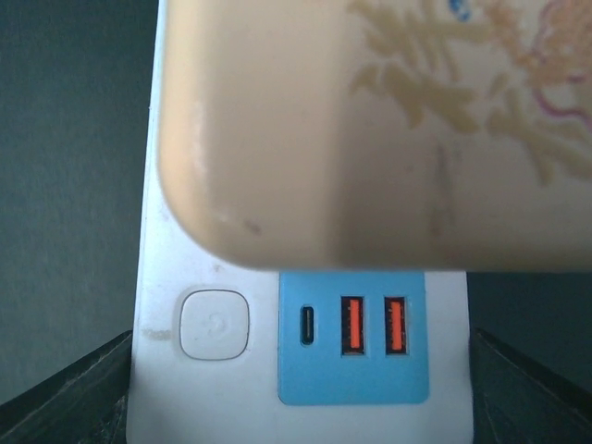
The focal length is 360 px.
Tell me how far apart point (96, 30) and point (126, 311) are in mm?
104

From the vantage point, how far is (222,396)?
78mm

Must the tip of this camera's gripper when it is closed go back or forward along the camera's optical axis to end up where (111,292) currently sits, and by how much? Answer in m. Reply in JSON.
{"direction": "forward", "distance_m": 0.032}

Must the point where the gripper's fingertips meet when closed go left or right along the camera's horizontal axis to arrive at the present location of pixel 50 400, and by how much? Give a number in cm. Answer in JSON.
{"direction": "left", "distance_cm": 4.2}

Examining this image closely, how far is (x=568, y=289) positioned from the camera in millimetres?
137

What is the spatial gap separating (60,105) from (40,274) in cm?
6.1

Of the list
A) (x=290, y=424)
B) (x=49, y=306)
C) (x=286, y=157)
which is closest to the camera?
(x=286, y=157)

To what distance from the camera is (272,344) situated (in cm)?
8.0

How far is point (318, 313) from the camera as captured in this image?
0.266 feet

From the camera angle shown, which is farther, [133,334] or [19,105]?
[19,105]

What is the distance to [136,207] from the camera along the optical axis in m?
0.13

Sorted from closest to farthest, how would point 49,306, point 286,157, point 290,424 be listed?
point 286,157 < point 290,424 < point 49,306

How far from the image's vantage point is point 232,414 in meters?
0.08

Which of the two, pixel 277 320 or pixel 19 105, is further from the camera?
pixel 19 105

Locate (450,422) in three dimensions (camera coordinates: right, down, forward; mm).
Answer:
(31, 39, 69)

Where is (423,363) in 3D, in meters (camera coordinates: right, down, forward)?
(0.030, 0.032, 0.082)

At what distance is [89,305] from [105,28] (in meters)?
0.10

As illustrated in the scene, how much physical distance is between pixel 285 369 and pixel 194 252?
0.03m

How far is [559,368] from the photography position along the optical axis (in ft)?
0.44

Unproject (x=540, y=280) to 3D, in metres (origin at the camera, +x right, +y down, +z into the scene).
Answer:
(0.095, 0.022, 0.137)

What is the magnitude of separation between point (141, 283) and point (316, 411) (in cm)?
4.8

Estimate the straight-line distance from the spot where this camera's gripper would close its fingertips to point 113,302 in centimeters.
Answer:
7.3

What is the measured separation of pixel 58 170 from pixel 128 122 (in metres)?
0.03

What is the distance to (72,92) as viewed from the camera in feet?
0.43

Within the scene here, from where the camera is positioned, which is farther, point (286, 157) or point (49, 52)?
point (49, 52)

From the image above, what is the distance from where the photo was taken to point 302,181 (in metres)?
0.06

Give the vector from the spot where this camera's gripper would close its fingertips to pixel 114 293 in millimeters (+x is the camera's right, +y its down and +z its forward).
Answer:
(-66, -8, 32)
